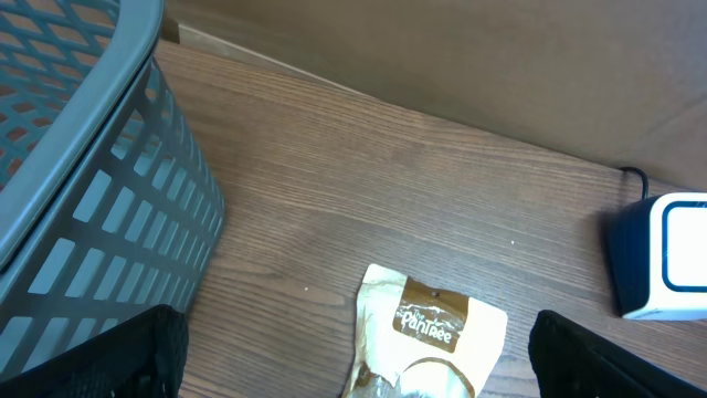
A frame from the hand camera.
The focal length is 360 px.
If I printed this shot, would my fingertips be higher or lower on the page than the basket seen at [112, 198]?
Lower.
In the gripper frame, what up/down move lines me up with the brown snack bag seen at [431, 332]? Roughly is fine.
20 cm down.
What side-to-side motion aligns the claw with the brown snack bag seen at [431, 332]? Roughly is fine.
8 cm right.
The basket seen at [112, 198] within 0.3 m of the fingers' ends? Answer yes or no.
Yes.
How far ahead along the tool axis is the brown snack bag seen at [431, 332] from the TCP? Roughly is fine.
19 cm.
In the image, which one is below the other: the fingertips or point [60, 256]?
The fingertips.
